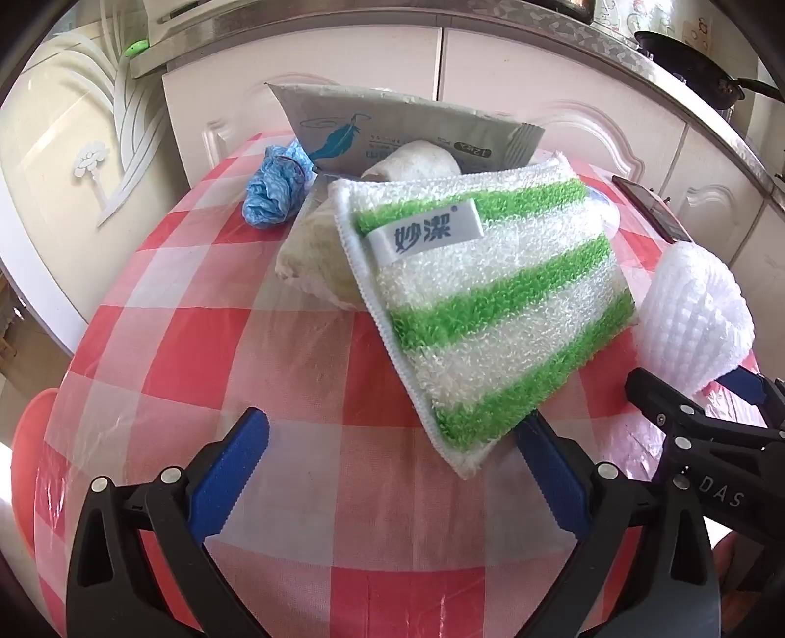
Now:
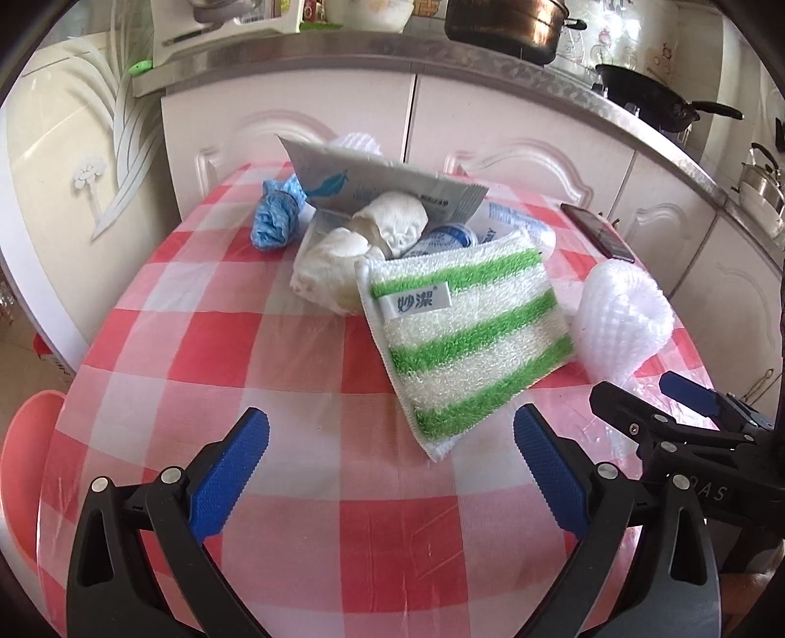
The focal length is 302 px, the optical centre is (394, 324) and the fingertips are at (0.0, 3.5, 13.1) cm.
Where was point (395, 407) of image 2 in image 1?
[412, 434]
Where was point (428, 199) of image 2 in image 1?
[463, 147]
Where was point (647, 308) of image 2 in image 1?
[727, 308]
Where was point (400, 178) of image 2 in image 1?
[426, 120]
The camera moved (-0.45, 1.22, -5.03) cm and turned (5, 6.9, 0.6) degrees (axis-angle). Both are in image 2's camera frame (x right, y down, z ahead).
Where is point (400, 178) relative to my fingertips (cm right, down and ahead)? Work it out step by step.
Same point in image 1: (426, 120)
Lens distortion: too large to triangulate
Depth by eye ≈ 17.9 cm
Right of the camera ≈ 0.4 cm
Down from the camera ≈ -9.4 cm
From the fingertips = (right, down, depth) − fingertips = (0.4, -9.4, 17.9) − (0.0, 3.5, 13.1) = (0.4, -12.9, 4.8) cm
Would closing now pinch that exact spot? no
